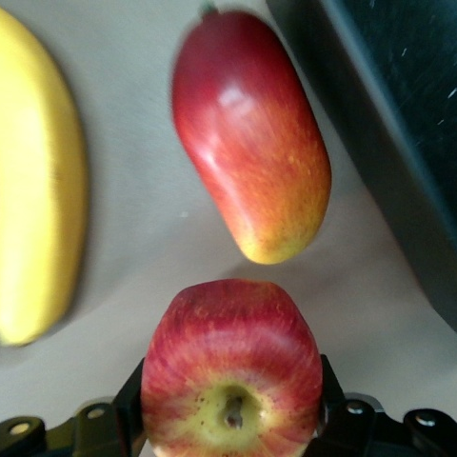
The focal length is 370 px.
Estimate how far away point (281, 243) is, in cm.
17.5
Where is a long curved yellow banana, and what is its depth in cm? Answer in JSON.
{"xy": [13, 83], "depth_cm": 17.0}
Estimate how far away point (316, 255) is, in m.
0.22
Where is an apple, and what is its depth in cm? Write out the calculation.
Location: (231, 371)
Edge pixels: (143, 367), (321, 367)
Span in the image = 321 - 143 = 178 px
Physical span ≈ 6.3 cm
Distance = focal length * physical span / span in the image = 370 * 6.3 / 178 = 13.1 cm
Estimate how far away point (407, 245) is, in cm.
19.6
